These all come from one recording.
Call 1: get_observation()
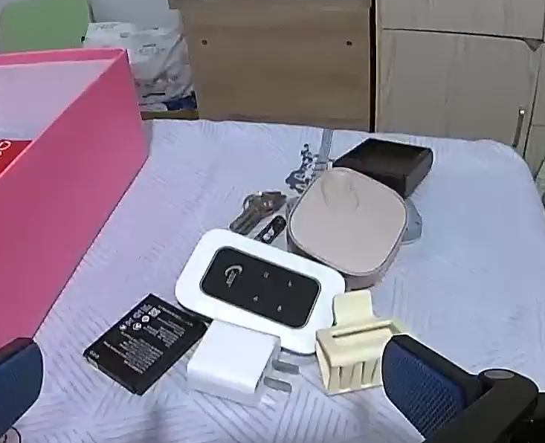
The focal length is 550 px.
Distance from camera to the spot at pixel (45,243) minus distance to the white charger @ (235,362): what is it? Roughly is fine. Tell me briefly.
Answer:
Around 0.05 m deeper.
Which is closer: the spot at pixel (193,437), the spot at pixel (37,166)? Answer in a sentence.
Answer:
The spot at pixel (193,437) is in front.
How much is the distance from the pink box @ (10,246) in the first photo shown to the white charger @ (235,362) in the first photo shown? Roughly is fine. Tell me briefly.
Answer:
Somewhere around 0.15 m.
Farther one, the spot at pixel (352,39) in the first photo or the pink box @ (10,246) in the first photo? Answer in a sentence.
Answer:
The spot at pixel (352,39) in the first photo is further.
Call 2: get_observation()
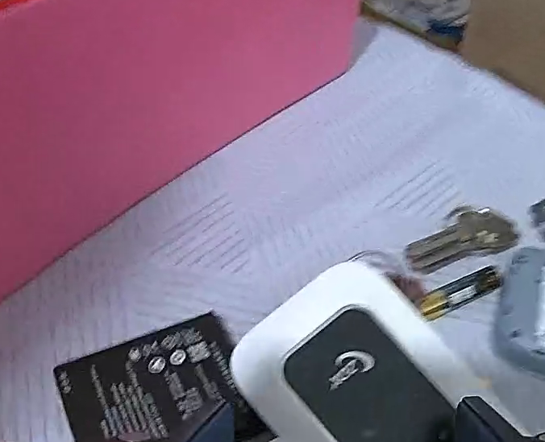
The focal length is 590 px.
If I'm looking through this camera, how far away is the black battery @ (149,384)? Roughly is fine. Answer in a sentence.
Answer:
That's 0.19 m.
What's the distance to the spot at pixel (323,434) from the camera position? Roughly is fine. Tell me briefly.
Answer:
Depth: 0.17 m.
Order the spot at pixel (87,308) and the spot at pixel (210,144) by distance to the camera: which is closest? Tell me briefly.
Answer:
The spot at pixel (87,308).
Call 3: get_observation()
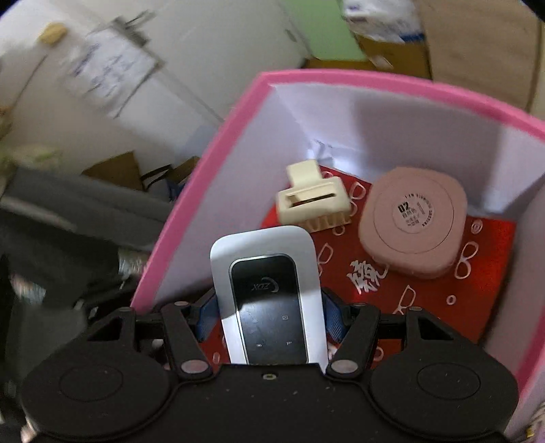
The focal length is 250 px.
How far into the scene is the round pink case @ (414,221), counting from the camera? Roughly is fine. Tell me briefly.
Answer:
Somewhere near 0.13 m.
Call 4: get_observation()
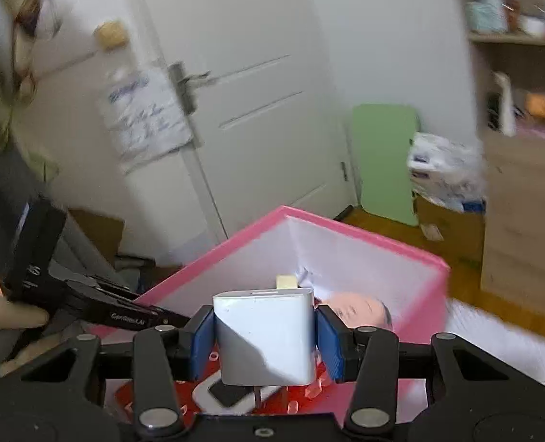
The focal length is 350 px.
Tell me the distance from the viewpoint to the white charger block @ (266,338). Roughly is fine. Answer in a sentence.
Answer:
It's about 0.12 m away.
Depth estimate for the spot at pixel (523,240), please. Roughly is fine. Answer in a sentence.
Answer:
It's about 0.96 m away.
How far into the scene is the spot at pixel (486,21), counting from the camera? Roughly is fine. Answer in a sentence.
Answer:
It's roughly 0.76 m from the lens.
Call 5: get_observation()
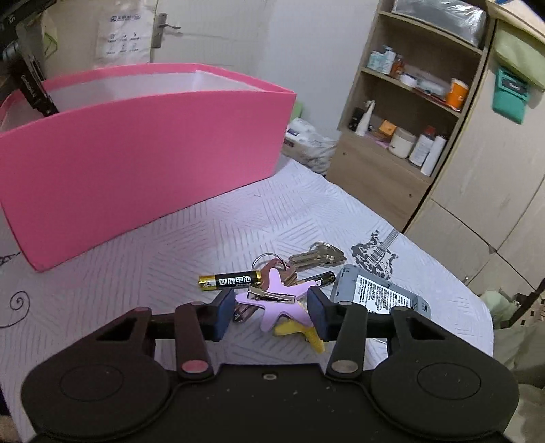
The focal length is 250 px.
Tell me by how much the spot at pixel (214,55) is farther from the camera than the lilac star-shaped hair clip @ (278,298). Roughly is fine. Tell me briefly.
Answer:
Roughly 1.05 m.
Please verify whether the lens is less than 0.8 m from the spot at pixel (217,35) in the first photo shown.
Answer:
No.
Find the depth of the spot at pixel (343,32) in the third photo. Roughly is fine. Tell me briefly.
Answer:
1.01 m or so.
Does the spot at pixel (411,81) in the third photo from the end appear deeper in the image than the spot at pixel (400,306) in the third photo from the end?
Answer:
No.
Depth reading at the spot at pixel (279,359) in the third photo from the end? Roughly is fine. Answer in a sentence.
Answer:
It's 0.12 m away.
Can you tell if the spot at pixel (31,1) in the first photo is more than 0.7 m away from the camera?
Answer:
Yes.
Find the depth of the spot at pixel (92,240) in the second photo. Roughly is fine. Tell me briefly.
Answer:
Maybe 0.24 m.
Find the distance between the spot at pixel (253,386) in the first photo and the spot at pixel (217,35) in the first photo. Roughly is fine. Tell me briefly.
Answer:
Roughly 1.14 m in a straight line.
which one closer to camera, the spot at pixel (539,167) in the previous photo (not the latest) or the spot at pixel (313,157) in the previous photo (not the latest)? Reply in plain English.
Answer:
Looks like the spot at pixel (539,167) in the previous photo (not the latest).
